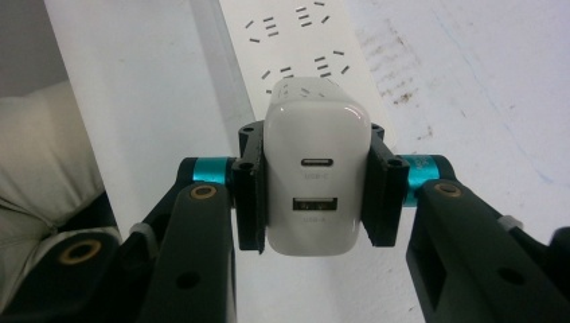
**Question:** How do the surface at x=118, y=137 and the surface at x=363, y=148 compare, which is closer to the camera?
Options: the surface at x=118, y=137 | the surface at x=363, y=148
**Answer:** the surface at x=363, y=148

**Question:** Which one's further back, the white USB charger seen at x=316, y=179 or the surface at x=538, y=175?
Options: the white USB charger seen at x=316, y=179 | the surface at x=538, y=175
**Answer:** the surface at x=538, y=175

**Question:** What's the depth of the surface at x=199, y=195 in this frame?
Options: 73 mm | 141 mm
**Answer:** 73 mm

